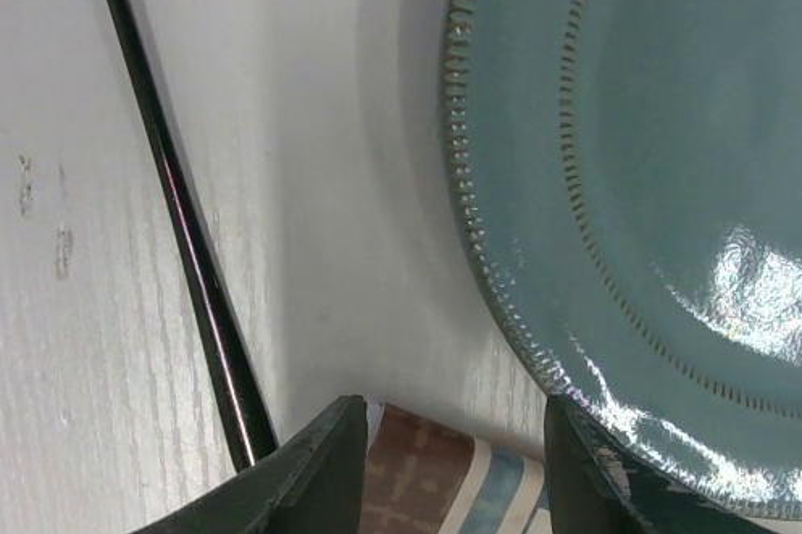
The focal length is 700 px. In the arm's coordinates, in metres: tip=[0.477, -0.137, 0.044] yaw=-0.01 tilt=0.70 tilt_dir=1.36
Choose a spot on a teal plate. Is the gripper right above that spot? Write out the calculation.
Teal plate: at (801, 171)
Where the gripper would land: (436, 369)
Error right in the picture ≈ 0.093 m
Error up in the picture ≈ 0.049 m
Picture right, in the arm's axes = (cos(yaw), sin(yaw)) = (cos(-0.01), sin(-0.01)) = (1.000, -0.010)
Picture up, in the arm's axes = (-sin(yaw), cos(yaw)) = (0.010, 1.000)
Move = error right * picture right + error up * picture up = 0.093 * (1.000, -0.010) + 0.049 * (0.010, 1.000) = (0.093, 0.048) m
Goal = tip + move = (0.477, -0.137) + (0.093, 0.048) = (0.570, -0.089) m
Length of the move = sqrt(0.093^2 + 0.048^2) = 0.105 m
Lined up (within 0.02 m)? 0.105 >= 0.02, so no
